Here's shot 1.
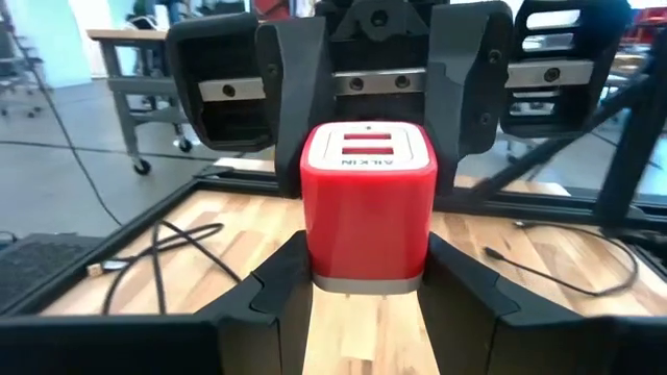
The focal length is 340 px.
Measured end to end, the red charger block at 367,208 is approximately 47 mm.
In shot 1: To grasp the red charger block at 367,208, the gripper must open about 30 mm.
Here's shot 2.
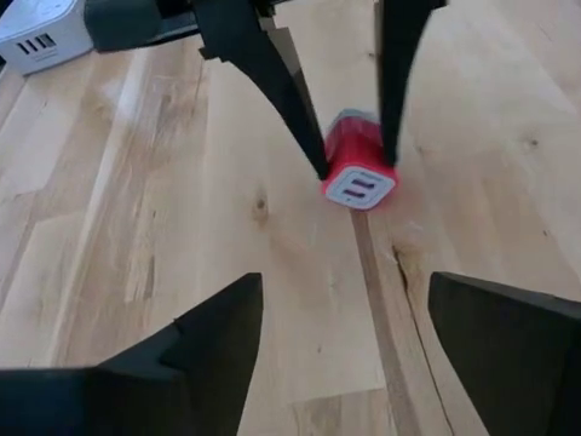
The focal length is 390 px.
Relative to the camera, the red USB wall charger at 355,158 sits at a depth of 185 mm.
